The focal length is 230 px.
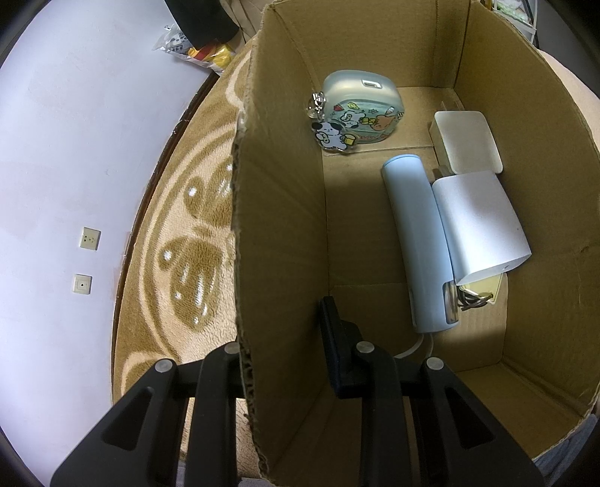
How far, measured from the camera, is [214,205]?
0.228m

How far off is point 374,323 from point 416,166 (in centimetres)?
10.8

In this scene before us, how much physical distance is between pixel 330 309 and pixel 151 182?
3.608ft

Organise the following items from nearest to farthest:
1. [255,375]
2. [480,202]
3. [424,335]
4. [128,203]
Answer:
[255,375] → [480,202] → [424,335] → [128,203]

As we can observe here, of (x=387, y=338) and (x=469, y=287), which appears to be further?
(x=387, y=338)

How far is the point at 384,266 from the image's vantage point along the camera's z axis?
0.148m

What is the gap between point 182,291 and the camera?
0.743 feet

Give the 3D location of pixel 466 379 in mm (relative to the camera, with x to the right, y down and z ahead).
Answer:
(114, 91, 104)

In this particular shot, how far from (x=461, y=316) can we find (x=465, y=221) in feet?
0.219

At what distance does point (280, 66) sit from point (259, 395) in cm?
15.4

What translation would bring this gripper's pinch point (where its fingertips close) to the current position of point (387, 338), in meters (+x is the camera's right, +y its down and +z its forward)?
(0.061, 0.029, 0.008)

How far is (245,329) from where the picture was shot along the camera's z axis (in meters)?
0.062

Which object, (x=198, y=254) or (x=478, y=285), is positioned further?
(x=198, y=254)

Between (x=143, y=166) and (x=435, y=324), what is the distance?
114.4cm

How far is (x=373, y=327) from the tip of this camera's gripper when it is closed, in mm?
58

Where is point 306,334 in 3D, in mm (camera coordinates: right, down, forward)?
(5, 45, 108)

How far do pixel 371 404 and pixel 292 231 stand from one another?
0.250ft

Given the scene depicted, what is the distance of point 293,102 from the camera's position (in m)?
0.118

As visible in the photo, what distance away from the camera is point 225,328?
191 mm

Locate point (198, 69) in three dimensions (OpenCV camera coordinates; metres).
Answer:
(-0.495, -0.876, 0.835)

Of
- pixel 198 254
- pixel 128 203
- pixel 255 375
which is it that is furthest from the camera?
pixel 128 203

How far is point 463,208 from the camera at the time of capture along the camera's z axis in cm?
10.6

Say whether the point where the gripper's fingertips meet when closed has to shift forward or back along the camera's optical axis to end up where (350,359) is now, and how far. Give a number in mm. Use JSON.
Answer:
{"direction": "back", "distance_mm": 54}

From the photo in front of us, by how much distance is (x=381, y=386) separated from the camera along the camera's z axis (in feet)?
0.190

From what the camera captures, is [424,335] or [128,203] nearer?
[424,335]

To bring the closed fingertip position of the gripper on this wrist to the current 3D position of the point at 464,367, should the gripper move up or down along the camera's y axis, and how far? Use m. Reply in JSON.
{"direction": "down", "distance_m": 0.052}

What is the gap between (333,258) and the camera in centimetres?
16.1
